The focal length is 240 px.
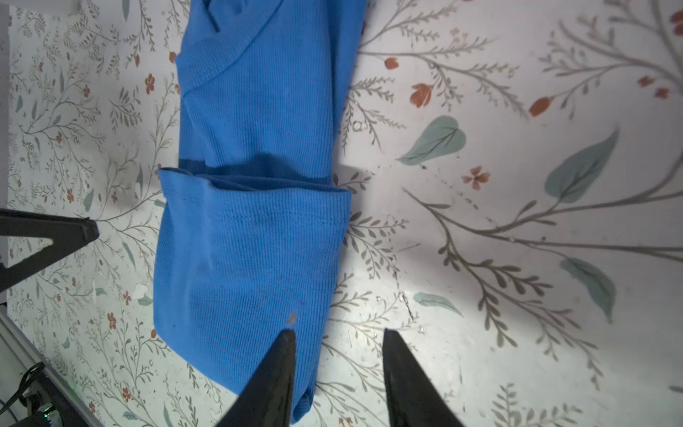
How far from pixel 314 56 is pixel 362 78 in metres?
0.03

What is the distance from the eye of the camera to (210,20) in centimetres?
17.1

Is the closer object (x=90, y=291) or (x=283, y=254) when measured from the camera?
(x=283, y=254)

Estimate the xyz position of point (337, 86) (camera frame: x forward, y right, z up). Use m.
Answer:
(0.138, -0.001, 0.066)

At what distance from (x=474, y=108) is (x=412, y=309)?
104 mm

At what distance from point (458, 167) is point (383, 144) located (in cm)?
4.2

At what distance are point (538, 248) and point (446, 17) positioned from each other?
0.381 feet

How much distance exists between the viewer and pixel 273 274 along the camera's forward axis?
0.15 m

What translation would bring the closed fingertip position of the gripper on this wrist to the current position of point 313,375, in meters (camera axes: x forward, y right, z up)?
(0.060, -0.016, -0.051)

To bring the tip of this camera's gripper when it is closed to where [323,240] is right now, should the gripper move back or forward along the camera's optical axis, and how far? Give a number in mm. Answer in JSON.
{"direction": "forward", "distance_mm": 39}

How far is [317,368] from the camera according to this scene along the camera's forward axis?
15.7cm

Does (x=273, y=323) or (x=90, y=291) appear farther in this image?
(x=90, y=291)

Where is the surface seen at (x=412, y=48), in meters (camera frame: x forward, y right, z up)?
(0.129, 0.039, 0.081)

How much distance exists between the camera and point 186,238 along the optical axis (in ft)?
0.58

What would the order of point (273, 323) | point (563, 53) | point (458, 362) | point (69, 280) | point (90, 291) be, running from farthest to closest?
point (69, 280) → point (90, 291) → point (273, 323) → point (458, 362) → point (563, 53)

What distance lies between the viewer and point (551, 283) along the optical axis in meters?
0.11

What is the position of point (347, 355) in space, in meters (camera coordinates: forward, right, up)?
(0.152, 0.005, -0.088)

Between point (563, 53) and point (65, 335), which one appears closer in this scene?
point (563, 53)

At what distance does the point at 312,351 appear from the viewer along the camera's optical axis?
5.56 inches

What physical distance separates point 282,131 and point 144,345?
0.869ft

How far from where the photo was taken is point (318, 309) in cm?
13.9

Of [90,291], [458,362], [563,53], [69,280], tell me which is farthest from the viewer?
[69,280]

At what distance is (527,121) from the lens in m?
0.11

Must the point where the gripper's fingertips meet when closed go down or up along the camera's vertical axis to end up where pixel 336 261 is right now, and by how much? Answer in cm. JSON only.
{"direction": "up", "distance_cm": 2.2}

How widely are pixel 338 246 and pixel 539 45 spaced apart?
0.429 ft

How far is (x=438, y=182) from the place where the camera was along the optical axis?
126 mm

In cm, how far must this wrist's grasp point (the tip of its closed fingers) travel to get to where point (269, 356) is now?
2.8
